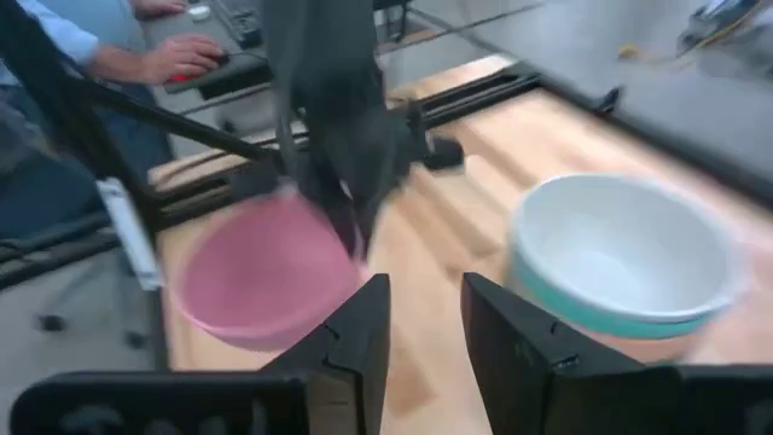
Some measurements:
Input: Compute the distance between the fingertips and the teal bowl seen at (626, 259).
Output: ~0.297 meters
